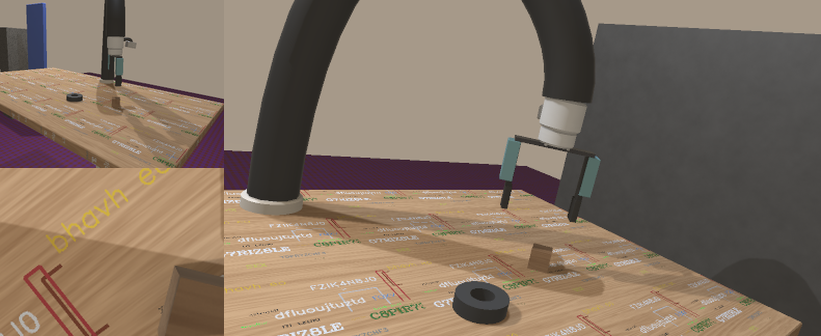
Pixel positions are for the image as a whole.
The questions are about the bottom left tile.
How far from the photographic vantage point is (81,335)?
0.788ft

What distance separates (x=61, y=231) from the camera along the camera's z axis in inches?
9.23

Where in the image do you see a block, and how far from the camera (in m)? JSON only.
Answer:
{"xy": [205, 317], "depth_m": 0.203}

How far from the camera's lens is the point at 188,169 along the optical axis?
228 mm

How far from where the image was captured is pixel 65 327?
240mm
